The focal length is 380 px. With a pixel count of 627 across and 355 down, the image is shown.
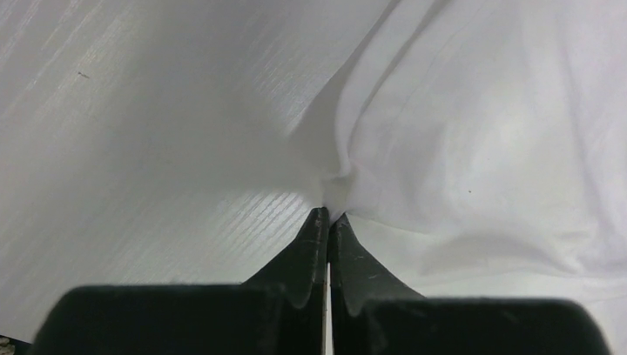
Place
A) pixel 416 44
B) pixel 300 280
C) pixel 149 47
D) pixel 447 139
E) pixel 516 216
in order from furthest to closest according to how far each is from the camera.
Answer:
pixel 516 216 → pixel 447 139 → pixel 416 44 → pixel 149 47 → pixel 300 280

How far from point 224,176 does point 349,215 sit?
0.193 ft

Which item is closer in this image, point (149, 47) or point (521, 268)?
point (149, 47)

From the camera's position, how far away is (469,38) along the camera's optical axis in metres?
0.147

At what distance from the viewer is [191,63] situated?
0.416 ft

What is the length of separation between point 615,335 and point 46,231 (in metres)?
0.368

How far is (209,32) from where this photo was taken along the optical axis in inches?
4.89

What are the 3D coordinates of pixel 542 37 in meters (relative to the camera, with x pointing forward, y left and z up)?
(0.155, -0.098, 0.060)

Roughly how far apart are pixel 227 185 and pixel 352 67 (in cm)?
6.6

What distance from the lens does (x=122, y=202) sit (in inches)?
5.58

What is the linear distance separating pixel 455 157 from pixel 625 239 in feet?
0.507

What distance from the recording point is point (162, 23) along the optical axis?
12.0 cm

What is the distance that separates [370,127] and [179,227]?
0.284 feet

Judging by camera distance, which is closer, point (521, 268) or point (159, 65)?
point (159, 65)

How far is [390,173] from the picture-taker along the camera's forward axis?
0.165 meters

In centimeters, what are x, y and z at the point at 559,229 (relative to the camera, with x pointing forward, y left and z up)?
(20.8, -14.0, -3.0)

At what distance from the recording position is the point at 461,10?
141 mm

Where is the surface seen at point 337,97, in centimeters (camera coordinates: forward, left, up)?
(14.4, -0.9, 3.1)

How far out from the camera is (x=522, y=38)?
15.3 centimetres

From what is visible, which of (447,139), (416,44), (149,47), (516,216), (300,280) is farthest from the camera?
(516,216)

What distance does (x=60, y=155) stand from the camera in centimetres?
13.0

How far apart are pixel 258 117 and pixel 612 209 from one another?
0.705 ft

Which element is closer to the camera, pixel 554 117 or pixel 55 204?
pixel 55 204
